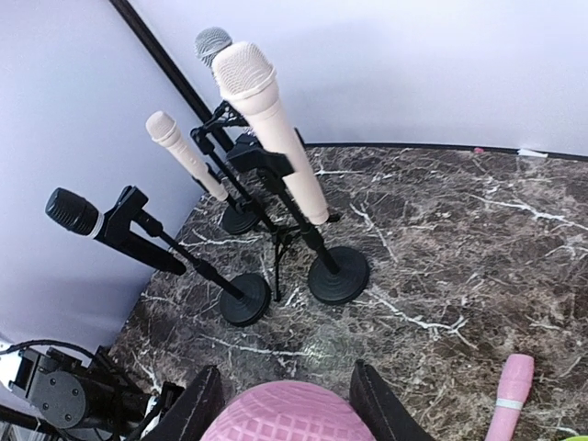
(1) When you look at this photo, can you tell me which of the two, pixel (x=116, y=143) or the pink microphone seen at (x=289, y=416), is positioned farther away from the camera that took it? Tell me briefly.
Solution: It would be pixel (x=116, y=143).
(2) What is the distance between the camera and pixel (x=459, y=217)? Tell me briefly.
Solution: Its depth is about 0.493 m.
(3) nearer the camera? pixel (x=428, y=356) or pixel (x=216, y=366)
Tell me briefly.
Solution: Pixel (x=428, y=356) is nearer.
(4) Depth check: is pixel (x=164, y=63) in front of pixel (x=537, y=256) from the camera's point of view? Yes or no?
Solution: No.
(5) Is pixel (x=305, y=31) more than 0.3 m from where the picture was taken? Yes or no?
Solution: Yes.
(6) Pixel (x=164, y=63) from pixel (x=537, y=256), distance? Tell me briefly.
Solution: roughly 0.958 m
